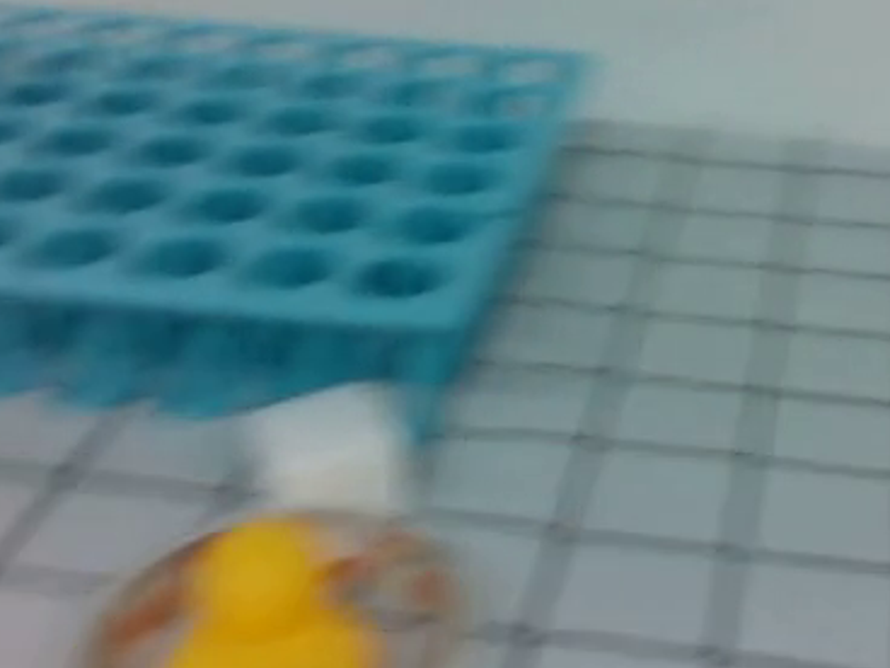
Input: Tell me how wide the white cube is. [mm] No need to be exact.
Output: About 40 millimetres.
